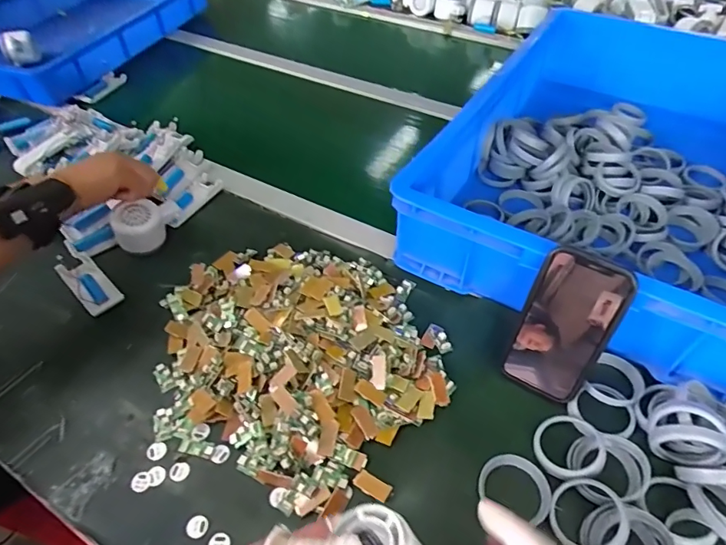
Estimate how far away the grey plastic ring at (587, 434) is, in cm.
41.6
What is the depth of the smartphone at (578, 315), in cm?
43.3
